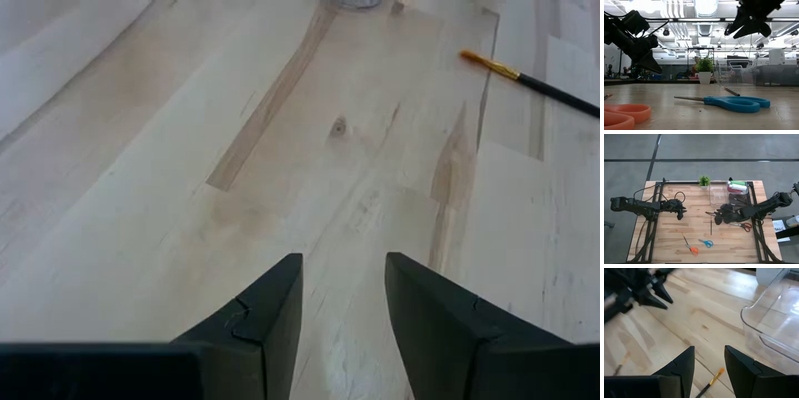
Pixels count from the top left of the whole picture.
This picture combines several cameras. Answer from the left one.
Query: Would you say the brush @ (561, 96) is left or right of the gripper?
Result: Right
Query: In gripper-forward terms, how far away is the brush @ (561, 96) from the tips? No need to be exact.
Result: 18 centimeters
